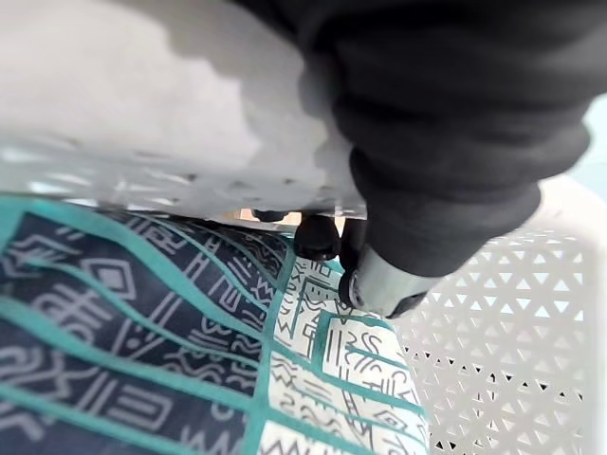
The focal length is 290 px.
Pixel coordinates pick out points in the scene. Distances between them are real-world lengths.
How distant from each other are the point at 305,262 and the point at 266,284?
0.095 feet

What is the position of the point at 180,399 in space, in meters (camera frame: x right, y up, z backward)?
(-0.032, -0.040, -0.070)

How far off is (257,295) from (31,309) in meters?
0.058

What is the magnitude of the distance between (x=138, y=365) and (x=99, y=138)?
0.176 feet

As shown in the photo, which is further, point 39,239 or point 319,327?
point 319,327

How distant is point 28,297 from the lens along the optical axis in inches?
2.65

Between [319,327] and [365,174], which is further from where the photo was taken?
[319,327]

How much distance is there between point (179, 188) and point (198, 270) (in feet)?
0.094

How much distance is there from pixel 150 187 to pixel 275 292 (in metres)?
0.055

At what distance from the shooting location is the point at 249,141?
63 millimetres

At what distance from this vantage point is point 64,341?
6.7 cm

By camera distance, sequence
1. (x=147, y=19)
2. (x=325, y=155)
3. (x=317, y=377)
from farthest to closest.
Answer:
(x=317, y=377) → (x=325, y=155) → (x=147, y=19)

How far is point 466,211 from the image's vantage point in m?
0.063

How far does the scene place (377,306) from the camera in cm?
10.2

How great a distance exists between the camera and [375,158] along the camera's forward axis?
59 mm

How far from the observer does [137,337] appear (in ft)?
0.249

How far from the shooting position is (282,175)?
0.071 metres

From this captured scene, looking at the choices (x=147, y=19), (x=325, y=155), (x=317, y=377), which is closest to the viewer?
(x=147, y=19)

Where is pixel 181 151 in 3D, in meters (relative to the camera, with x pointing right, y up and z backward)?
(-0.027, 0.018, -0.060)

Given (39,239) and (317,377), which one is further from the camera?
(317,377)

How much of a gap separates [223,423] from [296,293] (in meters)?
0.052

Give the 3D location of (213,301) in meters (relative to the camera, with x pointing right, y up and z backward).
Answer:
(-0.032, -0.021, -0.093)

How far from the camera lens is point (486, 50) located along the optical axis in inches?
1.67
